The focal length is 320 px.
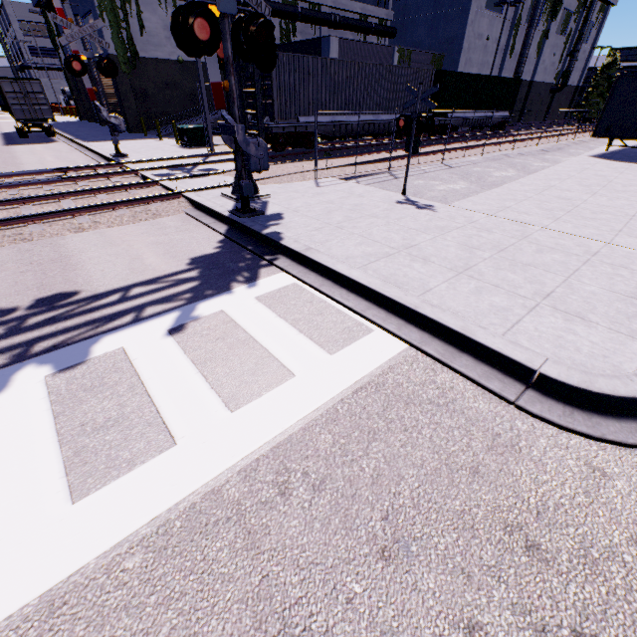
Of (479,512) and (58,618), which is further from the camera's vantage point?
(479,512)

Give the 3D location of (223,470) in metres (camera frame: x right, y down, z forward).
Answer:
(-0.83, 1.33, 2.79)

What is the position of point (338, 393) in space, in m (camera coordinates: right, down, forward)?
(0.23, 0.83, 3.53)

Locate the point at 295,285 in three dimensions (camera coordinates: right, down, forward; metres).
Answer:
(-0.41, -0.58, 5.58)

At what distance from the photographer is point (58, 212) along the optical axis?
794 cm

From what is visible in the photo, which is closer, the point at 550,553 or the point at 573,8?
the point at 550,553

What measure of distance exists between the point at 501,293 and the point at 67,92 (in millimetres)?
73153

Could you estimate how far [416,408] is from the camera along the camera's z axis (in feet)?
11.1

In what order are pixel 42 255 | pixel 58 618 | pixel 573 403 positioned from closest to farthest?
1. pixel 58 618
2. pixel 573 403
3. pixel 42 255

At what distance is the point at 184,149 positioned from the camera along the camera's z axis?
18.0m

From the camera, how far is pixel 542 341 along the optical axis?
3910 mm

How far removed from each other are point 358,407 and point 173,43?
33.7 m

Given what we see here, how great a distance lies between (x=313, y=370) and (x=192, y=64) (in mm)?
33249

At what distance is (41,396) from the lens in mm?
3445

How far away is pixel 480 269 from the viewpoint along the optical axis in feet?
18.3

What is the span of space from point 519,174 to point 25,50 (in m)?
79.6

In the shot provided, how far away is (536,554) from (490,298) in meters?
3.34

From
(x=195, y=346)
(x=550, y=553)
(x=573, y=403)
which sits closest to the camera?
(x=550, y=553)

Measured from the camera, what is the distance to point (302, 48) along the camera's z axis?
89.2ft

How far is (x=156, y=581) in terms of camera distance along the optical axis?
2.14 metres

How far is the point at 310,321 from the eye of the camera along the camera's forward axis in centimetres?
466

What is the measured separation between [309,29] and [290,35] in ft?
8.10

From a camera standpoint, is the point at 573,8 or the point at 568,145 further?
the point at 573,8
